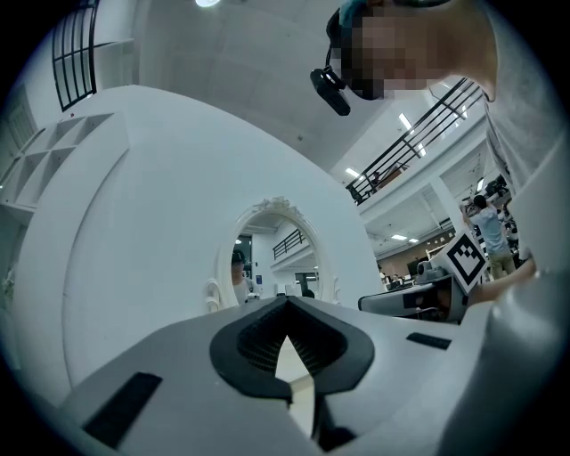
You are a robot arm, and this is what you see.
Compare the depth of the spot at pixel (208,180) and the spot at pixel (166,187); which is closer to the camera?

spot at pixel (166,187)

Compare the depth of the spot at pixel (219,118) and the spot at pixel (283,232); which is closer to the camera?

spot at pixel (283,232)

Compare the depth of the spot at pixel (209,203) and the spot at pixel (275,217); which is closer to the camera?

spot at pixel (209,203)

At what distance from the camera does the spot at pixel (329,218) appear? [centimetres]

97.1

Q: distance between the spot at pixel (283,232) and the spot at pixel (208,180)? [centimetres]

51.2

